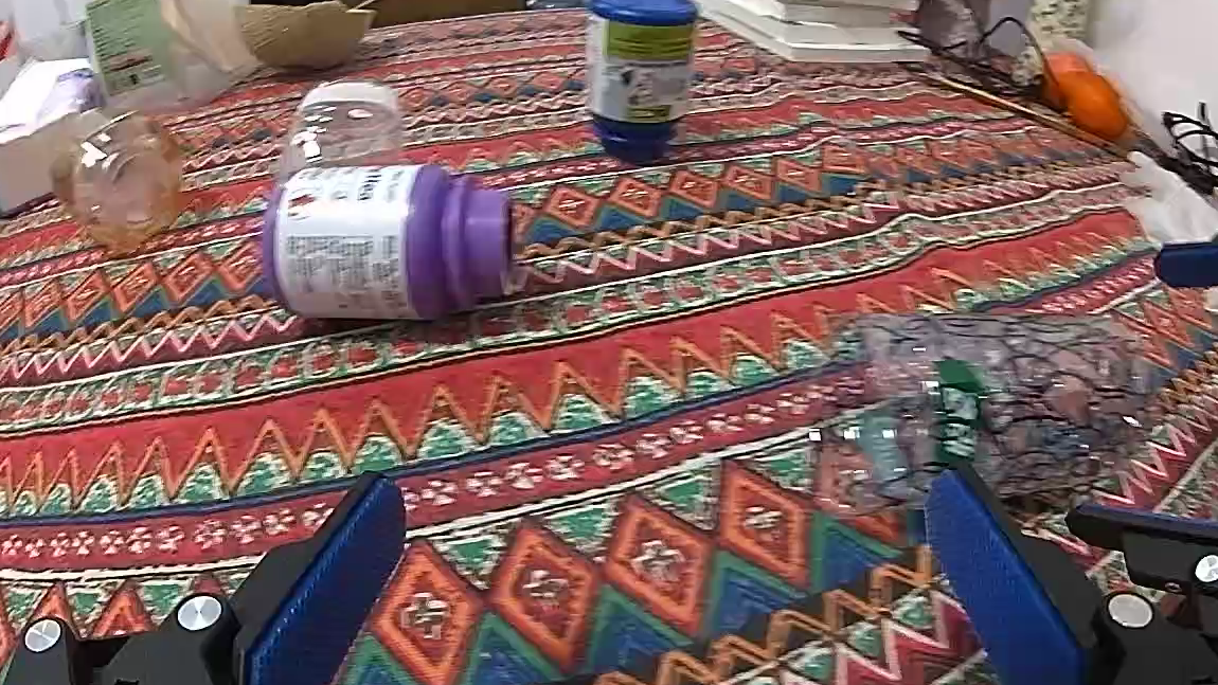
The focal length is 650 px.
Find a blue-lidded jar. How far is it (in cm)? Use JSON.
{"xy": [637, 28], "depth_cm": 32.7}
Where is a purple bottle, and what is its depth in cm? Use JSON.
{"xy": [407, 237], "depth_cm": 22.2}
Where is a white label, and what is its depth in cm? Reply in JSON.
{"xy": [337, 218], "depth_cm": 21.9}
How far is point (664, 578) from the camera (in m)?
0.18
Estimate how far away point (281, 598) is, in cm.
7.0
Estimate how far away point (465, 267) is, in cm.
23.3
